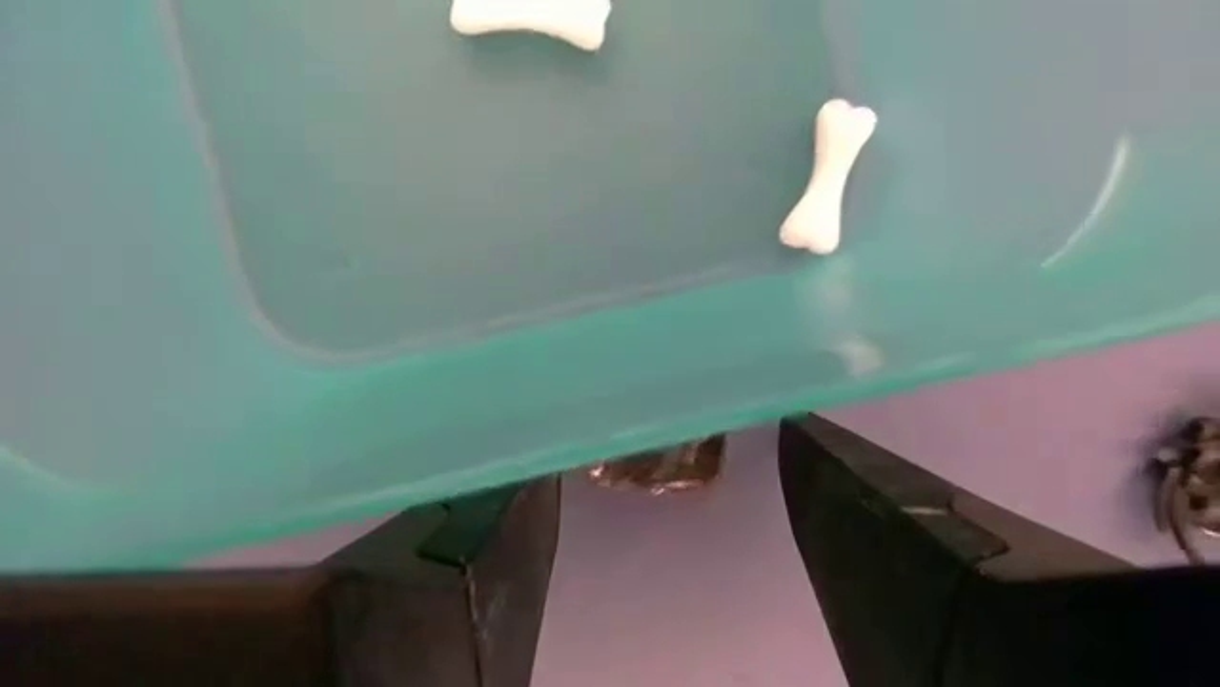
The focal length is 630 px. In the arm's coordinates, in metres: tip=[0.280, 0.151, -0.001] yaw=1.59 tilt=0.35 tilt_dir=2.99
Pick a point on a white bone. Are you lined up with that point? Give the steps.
White bone: pixel (845, 124)
Spot straight below the gripper: (664, 449)
Error right in the picture ≈ 0.030 m
Error up in the picture ≈ 0.055 m
Picture right, in the arm's axes = (cos(yaw), sin(yaw)) = (cos(1.59), sin(1.59)) = (-0.019, 1.000)
Picture up, in the arm's axes = (-sin(yaw), cos(yaw)) = (-1.000, -0.019)
Move = error right × picture right + error up × picture up = 0.030 × (-0.019, 1.000) + 0.055 × (-1.000, -0.019) = (-0.056, 0.029) m
Target = tip + move = (0.280, 0.151) + (-0.056, 0.029) = (0.224, 0.180) m
Length of the move = √((-0.056)² + 0.029²) = 0.063 m
Lined up (within 0.02 m)? 0.063 ≥ 0.02, so no
